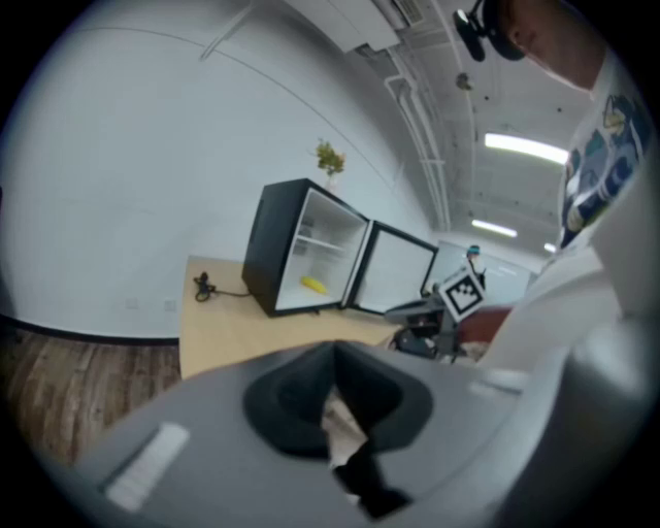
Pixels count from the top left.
camera to the spot at pixel (240, 333) longer than camera to the spot at pixel (286, 123)? -> No.
From this vantage point, how far off is the spot at pixel (405, 190), in cm? A rough figure will do. Number only. -> 258
Please tell me the depth of the spot at pixel (380, 335) as seen from the camera. Measure in cm. A rough figure will do. Number only. -> 64
Need the farther of the spot at pixel (436, 183) and the spot at pixel (311, 138) from the camera. -> spot at pixel (436, 183)
How far into the scene is the spot at pixel (447, 217), counting from the camera, in cm? A rough figure will do. Number only. -> 369
